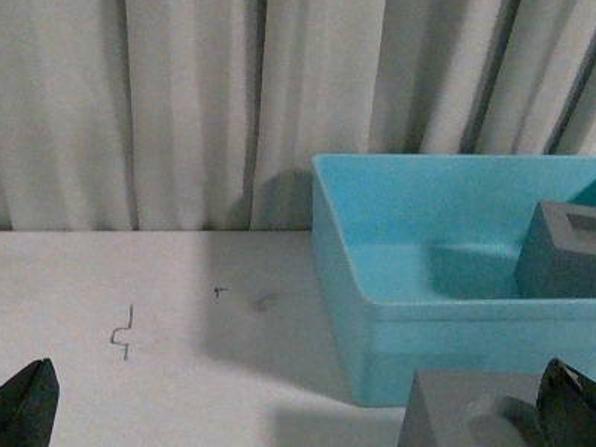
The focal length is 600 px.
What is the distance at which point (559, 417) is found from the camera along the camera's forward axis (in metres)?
0.099

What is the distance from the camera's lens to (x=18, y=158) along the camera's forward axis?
22.15 inches

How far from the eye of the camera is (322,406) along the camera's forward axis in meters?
0.439

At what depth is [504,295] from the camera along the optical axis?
22.71 inches

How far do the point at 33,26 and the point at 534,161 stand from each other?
19.12 inches

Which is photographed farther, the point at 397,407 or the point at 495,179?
the point at 495,179

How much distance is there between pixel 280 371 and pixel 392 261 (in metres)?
0.198

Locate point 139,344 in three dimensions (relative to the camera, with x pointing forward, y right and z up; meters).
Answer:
(0.479, -0.131, -0.100)

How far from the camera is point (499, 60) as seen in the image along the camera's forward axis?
0.586 meters

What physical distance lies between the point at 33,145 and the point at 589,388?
1.843 feet

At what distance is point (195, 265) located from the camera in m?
0.581

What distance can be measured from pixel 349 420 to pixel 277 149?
0.273 m

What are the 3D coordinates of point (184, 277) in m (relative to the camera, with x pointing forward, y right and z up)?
(0.563, -0.110, -0.052)

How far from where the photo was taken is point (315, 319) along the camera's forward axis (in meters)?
0.524

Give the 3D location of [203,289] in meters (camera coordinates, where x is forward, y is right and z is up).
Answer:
(0.549, -0.089, -0.062)

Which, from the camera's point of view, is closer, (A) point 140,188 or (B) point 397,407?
(B) point 397,407

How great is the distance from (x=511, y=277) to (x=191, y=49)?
37.4 cm

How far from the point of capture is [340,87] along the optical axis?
0.560 metres

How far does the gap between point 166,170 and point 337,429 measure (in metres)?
0.307

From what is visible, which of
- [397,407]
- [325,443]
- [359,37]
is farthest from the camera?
[359,37]

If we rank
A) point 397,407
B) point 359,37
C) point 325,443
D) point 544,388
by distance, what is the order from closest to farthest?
point 544,388
point 325,443
point 397,407
point 359,37

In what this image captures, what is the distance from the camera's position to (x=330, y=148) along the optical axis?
59.8 centimetres
